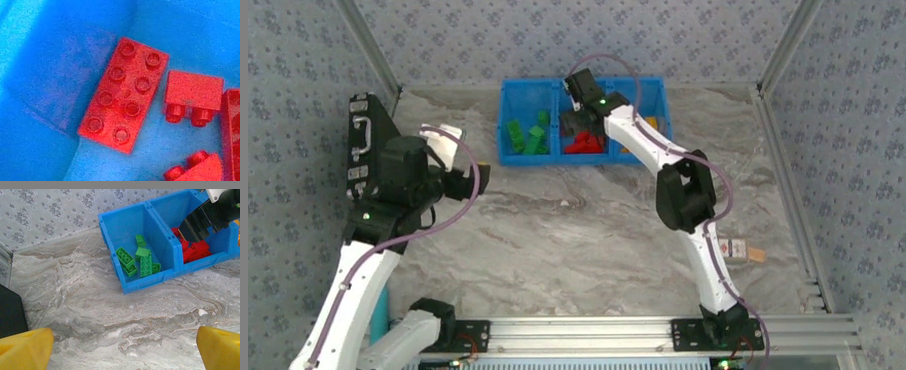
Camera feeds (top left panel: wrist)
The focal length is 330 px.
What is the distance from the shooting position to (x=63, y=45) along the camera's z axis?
13.0 centimetres

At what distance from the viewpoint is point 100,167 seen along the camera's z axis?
197mm

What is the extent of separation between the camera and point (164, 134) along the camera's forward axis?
20.0 cm

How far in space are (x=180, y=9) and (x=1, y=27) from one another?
0.14 meters

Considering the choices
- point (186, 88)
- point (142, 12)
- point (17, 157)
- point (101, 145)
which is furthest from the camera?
point (142, 12)

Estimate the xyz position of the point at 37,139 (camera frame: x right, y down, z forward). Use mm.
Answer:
(-33, 20, 138)

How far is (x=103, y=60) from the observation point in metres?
0.19

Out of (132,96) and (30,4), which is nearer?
(30,4)

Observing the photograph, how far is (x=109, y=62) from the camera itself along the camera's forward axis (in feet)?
0.64

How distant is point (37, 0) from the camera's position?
0.348 ft

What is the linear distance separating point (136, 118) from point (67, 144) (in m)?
0.04

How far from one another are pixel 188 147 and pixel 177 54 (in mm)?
61

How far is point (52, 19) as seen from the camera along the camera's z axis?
0.377 feet

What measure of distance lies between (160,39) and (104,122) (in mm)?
71

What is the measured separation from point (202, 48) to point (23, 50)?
138 millimetres

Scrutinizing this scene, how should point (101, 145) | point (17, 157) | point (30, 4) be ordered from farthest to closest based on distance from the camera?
point (101, 145)
point (17, 157)
point (30, 4)

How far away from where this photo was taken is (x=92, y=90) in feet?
0.61

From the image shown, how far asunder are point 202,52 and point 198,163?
0.08m

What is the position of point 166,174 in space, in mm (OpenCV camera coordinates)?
(25, 45, 169)

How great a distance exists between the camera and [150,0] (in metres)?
0.22

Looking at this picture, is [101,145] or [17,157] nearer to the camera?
[17,157]

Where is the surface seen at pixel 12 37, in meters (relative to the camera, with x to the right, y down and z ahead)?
(-0.031, -0.015, 0.103)
